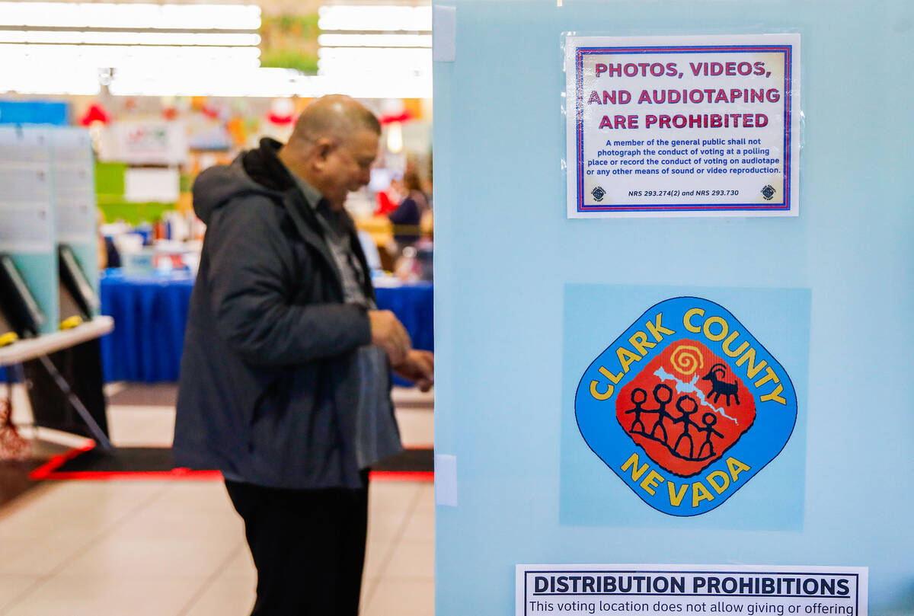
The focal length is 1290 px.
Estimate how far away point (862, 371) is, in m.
2.469
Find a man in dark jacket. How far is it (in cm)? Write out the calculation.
Pixel: (292, 355)
Opposite edges: (292, 611), (298, 118)
Apparent size = √((298 − 292)² + (611 − 118)²) = 493 px
Physical size ≈ 118.9 cm
Distance = focal length × physical size ÷ apparent size = 1290 × 118.9 ÷ 493 = 311.1 cm
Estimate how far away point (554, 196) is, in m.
2.448
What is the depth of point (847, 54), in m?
2.413
